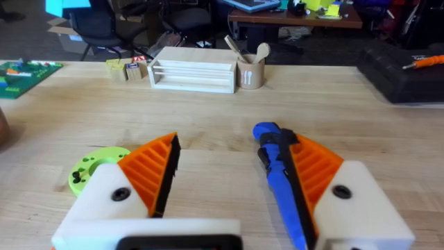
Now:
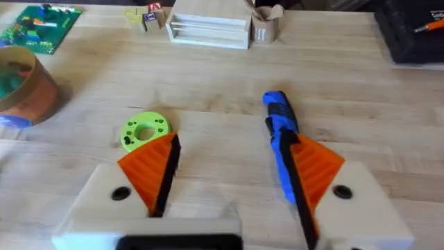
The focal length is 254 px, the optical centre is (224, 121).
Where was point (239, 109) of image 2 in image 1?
[226, 146]
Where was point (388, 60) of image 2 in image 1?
[382, 100]
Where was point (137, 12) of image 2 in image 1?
[120, 62]
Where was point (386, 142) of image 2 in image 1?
[410, 177]
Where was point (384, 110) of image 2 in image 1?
[395, 144]
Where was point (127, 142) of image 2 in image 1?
[76, 180]
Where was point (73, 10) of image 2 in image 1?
[53, 64]
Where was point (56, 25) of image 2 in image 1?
[30, 75]
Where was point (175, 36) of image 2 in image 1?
[156, 82]
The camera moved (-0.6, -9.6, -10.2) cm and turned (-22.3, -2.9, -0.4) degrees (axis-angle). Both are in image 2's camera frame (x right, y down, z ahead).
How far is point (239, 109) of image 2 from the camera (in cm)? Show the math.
Same point in image 1: (226, 146)
Lens distortion: small
Without the rotation = (226, 146) rotated by (22.3, 2.9, 0.4) degrees = (240, 45)
Shift in y = 45 − 109 = -64 px
Pixels from centre = 45 − 121 = -76 px
Depth = (focal length × move down − pixels from centre × move ahead) ÷ shift = (254 × (-9.6) − (-76) × (-10.2)) ÷ (-64) = (-2438.4 − 775.2) ÷ (-64) = -3213.6 ÷ (-64) = 50.2 cm
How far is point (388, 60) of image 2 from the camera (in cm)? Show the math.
Same point in image 1: (382, 100)
Lens distortion: small
Without the rotation = (382, 100) rotated by (22.3, 2.9, 0.4) degrees = (422, -10)
Shift in y = -10 − 60 = -70 px
Pixels from centre = -10 − 121 = -131 px
Depth = (focal length × move down − pixels from centre × move ahead) ÷ shift = (254 × (-9.6) − (-131) × (-10.2)) ÷ (-70) = (-2438.4 − 1336.2) ÷ (-70) = -3774.6 ÷ (-70) = 53.9 cm
